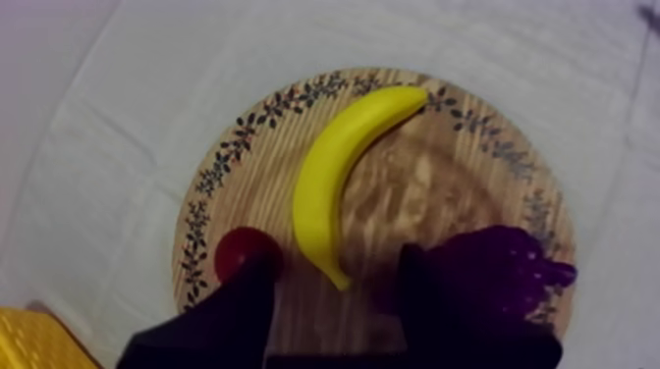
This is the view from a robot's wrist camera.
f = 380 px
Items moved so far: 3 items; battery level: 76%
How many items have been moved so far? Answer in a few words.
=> 3 items
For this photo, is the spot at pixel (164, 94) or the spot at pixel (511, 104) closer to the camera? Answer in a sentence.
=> The spot at pixel (511, 104) is the nearer one.
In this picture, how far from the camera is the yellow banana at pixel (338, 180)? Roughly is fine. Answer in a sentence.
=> It's 0.28 metres away.
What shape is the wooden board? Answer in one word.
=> Round
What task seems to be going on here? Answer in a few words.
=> Handling fruit on a board
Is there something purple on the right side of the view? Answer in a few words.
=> Yes, there is.
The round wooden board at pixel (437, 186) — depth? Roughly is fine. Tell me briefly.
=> Somewhere near 0.29 metres.
